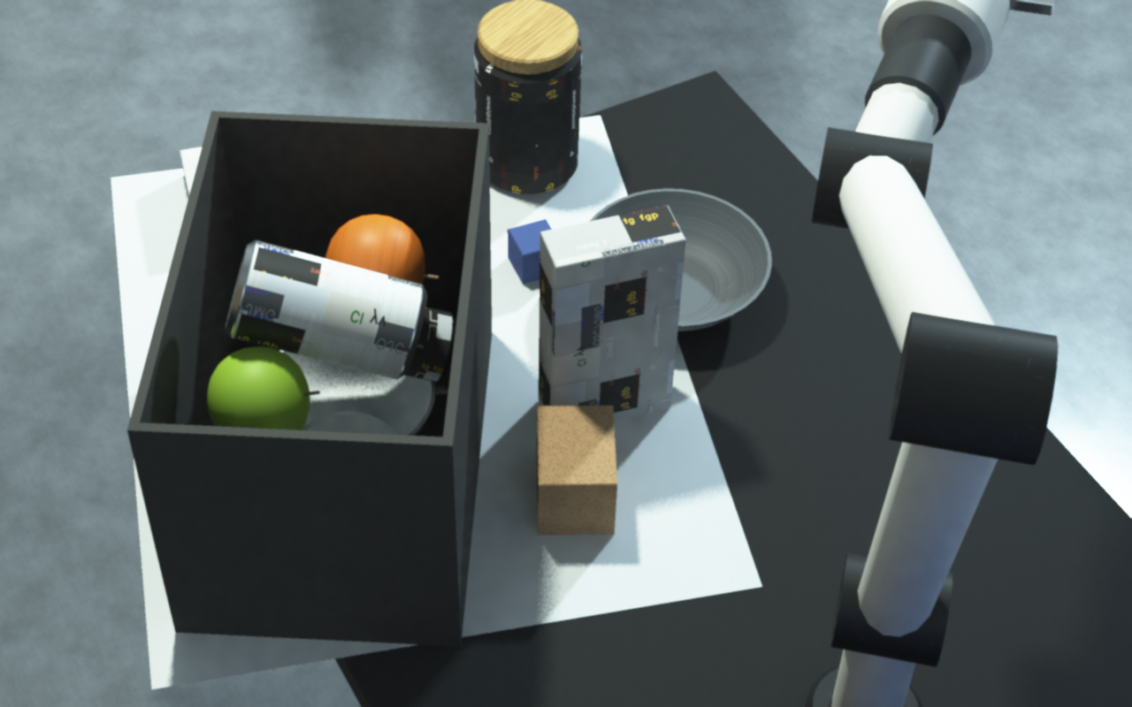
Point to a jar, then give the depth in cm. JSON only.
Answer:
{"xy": [529, 94], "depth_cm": 154.6}

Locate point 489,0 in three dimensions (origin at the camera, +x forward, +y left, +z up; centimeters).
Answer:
(295.2, 11.9, 54.8)

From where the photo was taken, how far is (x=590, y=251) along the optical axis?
1.330m

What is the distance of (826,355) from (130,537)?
3.442 feet

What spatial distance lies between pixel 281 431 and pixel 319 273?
0.123 metres

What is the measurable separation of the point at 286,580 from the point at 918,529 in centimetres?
48.1

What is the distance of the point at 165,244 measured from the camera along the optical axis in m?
1.587

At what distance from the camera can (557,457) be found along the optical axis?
1.363 meters

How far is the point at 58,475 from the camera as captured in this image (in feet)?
7.567

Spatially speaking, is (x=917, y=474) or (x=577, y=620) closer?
(x=917, y=474)

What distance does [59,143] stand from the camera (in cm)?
271.1

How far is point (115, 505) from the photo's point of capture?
227.8cm

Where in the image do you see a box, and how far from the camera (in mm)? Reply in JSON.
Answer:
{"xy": [610, 312], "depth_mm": 1371}

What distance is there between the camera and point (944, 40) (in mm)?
1220

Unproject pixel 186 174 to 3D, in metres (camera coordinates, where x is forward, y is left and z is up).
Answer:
(1.603, 0.320, 0.151)

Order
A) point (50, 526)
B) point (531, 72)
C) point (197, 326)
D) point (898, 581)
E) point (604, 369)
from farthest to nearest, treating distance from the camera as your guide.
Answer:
point (50, 526)
point (531, 72)
point (604, 369)
point (197, 326)
point (898, 581)

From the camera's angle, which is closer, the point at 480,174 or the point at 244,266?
the point at 244,266

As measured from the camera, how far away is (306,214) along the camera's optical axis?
1.430m

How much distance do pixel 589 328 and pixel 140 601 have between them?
100.1cm
